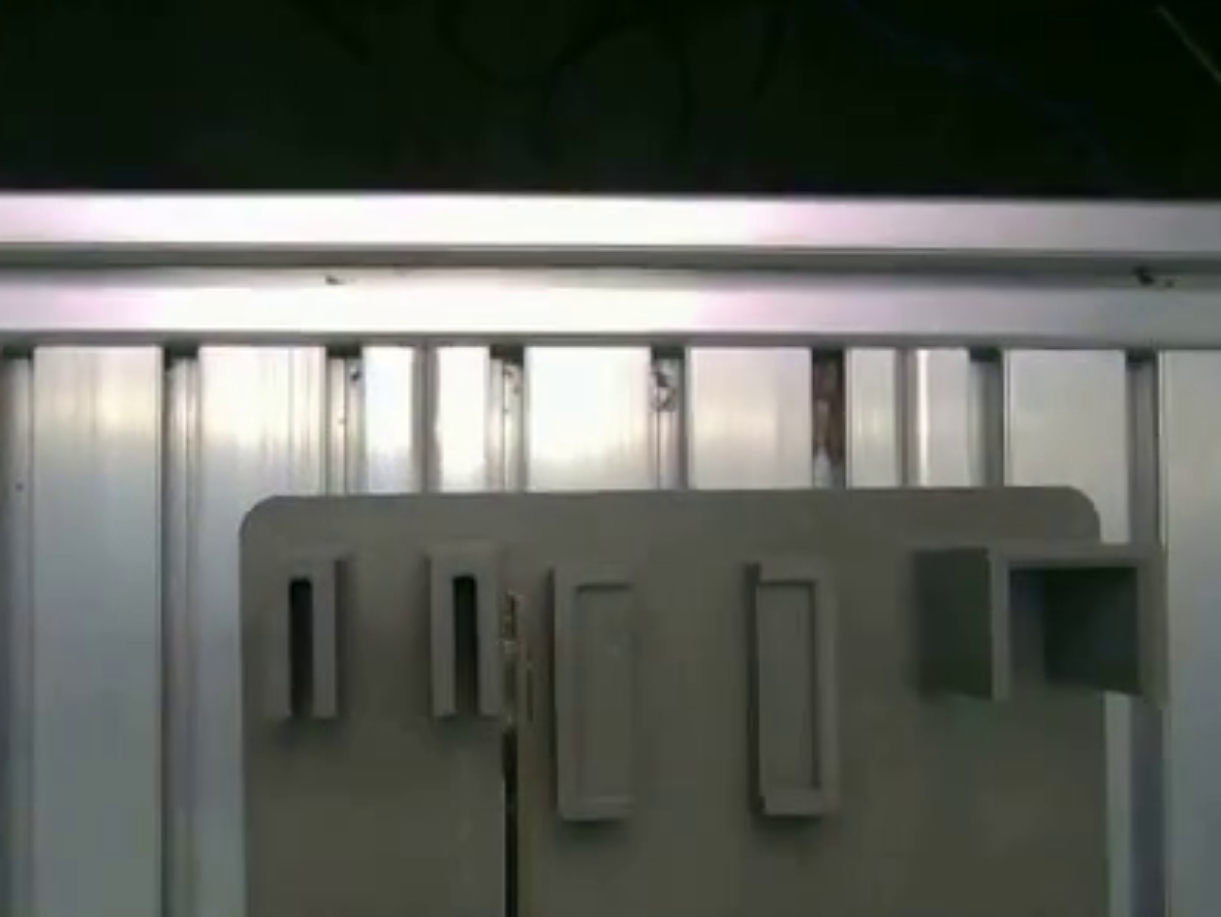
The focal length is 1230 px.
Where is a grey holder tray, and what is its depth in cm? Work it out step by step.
Location: (810, 791)
Edge pixels: (248, 825), (1103, 817)
Size in pixels = sqrt((1103 - 248)^2 + (825 - 817)^2) = 855 px
Real size: about 20.5 cm
Depth = focal length * real size / size in pixels = 1230 * 20.5 / 855 = 29.5 cm
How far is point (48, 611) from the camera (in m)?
0.297
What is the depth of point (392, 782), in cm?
28.9
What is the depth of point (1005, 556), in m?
0.256
